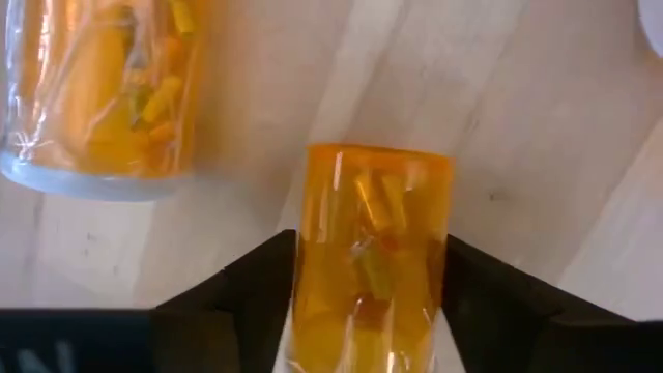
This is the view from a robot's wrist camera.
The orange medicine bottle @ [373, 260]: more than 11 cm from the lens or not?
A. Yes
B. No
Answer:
B
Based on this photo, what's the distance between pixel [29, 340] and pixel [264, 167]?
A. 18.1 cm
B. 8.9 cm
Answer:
B
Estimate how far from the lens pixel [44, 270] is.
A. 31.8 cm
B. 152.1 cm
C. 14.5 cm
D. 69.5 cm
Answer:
C
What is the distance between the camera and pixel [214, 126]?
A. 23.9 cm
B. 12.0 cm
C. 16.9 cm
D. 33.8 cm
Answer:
B
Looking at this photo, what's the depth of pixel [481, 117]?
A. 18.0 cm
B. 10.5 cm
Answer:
B
